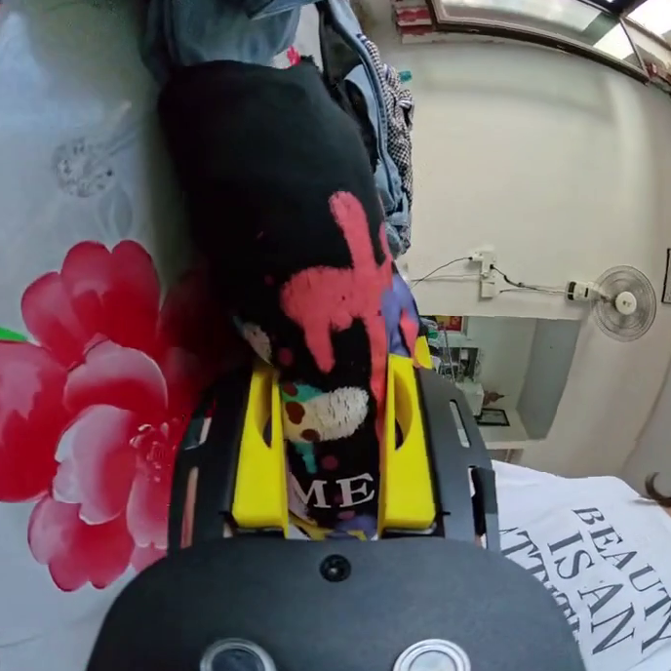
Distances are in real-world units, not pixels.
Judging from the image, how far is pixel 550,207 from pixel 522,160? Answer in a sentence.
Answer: The distance of pixel 550,207 from pixel 522,160 is about 36 centimetres.
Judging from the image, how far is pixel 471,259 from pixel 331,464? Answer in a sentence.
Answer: The distance of pixel 471,259 from pixel 331,464 is about 178 centimetres.
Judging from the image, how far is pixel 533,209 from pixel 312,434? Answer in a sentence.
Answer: The distance of pixel 533,209 from pixel 312,434 is about 201 centimetres.
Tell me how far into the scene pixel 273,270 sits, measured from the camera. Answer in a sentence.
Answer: The depth of pixel 273,270 is 8 centimetres.
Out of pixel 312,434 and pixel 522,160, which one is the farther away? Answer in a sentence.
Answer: Of pixel 312,434 and pixel 522,160, the more remote from the camera is pixel 522,160.
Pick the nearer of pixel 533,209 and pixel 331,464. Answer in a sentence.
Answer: Between pixel 533,209 and pixel 331,464, the one more in the foreground is pixel 331,464.
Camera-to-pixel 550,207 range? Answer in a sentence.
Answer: The camera is separated from pixel 550,207 by 136 centimetres.
